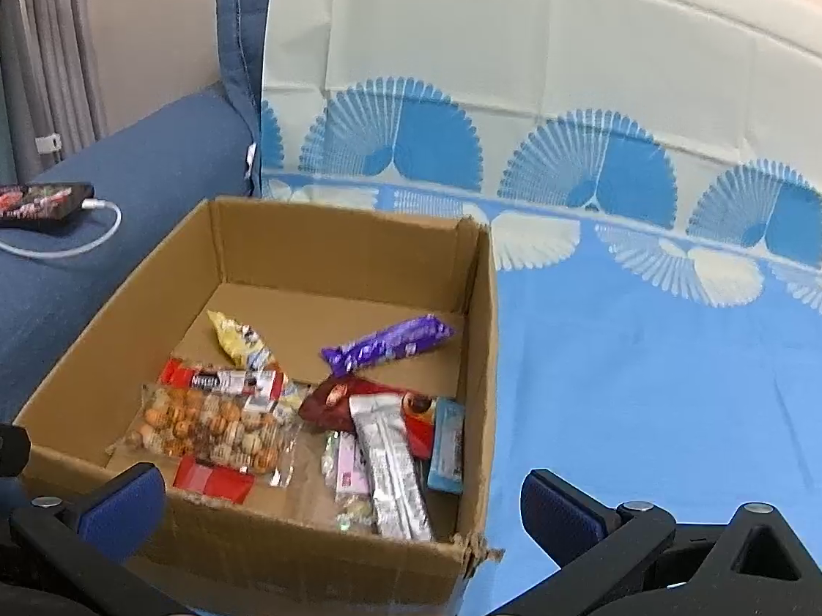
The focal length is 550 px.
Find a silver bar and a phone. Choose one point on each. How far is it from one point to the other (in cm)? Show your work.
Silver bar: pixel (390, 470), depth ≈ 36.1 cm
Phone: pixel (19, 204), depth ≈ 44.9 cm
Gap across the image ≈ 40.5 cm
Depth gap = 44.9 - 36.1 = 8.8 cm
Straight-line distance = √(gap across the image² + depth gap²) = √(40.5² + 8.8²) = 41.4 cm
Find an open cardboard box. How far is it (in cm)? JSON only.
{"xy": [485, 363], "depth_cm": 35.8}
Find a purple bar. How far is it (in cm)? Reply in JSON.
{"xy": [390, 343], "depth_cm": 47.7}
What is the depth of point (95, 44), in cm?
97.8
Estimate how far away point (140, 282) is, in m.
0.430
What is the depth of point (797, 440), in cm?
40.8
